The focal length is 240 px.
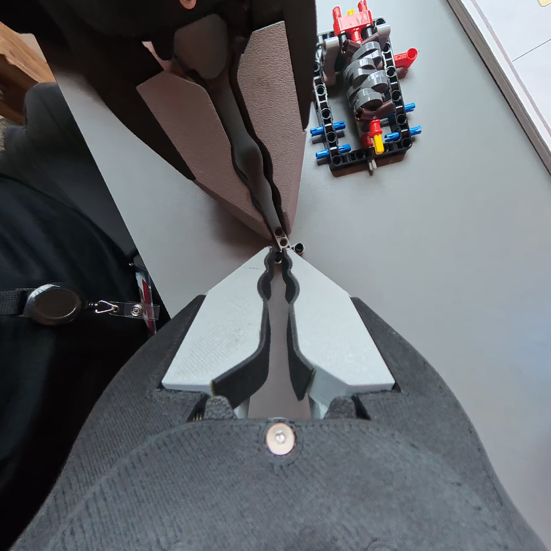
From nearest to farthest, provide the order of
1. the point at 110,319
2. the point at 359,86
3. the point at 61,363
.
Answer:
the point at 359,86 < the point at 61,363 < the point at 110,319

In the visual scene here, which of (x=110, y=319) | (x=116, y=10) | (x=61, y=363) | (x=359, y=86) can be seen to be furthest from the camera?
(x=110, y=319)

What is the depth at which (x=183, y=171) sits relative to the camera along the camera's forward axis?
4.65 inches

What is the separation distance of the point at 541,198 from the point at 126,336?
1.194 ft

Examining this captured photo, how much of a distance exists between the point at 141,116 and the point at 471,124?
0.677 ft

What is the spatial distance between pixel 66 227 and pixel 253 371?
0.27 m

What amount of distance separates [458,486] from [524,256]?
19.0 cm

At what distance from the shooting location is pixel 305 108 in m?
0.11

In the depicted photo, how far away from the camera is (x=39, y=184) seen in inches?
11.10

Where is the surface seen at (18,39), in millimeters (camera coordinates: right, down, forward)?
(-845, -775, 797)

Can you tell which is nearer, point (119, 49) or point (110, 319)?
point (119, 49)

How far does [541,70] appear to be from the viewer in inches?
6.21

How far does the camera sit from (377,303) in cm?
16.8

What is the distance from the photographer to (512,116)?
6.44 inches

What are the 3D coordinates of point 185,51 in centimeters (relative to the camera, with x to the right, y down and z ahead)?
(-4.1, -10.1, 10.9)

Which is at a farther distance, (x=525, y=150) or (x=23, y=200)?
(x=23, y=200)

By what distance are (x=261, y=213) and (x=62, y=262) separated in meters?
0.19

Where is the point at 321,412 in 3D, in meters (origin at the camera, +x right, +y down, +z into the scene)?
(0.015, 0.046, 0.080)

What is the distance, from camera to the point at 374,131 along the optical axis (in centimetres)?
14.5

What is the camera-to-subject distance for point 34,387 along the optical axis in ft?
0.58

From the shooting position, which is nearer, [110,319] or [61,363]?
[61,363]

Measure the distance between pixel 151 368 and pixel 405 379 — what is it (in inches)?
2.78

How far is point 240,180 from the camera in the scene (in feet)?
0.42
